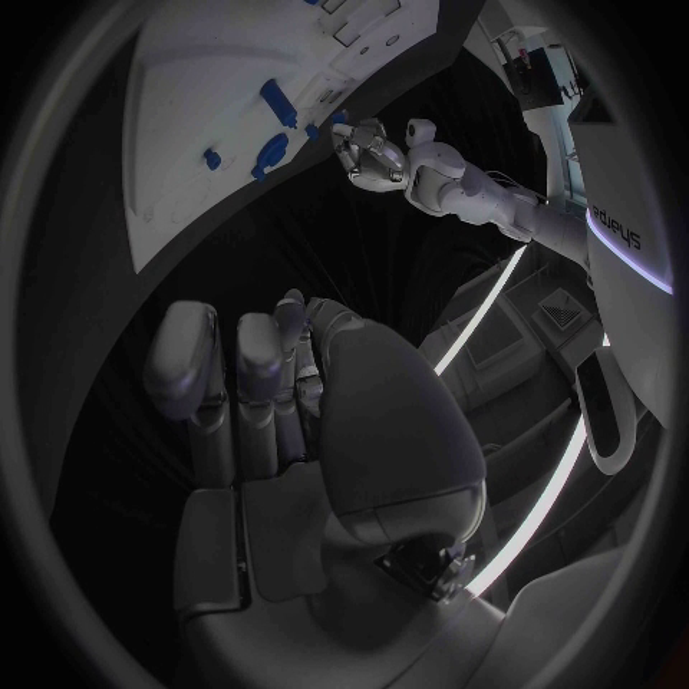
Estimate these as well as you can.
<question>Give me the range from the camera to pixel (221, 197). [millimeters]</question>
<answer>Roughly 240 millimeters</answer>
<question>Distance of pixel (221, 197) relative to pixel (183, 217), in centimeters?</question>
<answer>Roughly 8.2 centimeters</answer>
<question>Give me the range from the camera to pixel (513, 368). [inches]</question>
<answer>Roughly 64.8 inches</answer>
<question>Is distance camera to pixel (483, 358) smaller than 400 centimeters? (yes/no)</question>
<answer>Yes</answer>
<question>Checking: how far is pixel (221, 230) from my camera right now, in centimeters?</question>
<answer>Roughly 36.5 centimeters</answer>
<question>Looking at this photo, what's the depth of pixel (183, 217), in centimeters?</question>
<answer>Roughly 18.1 centimeters</answer>
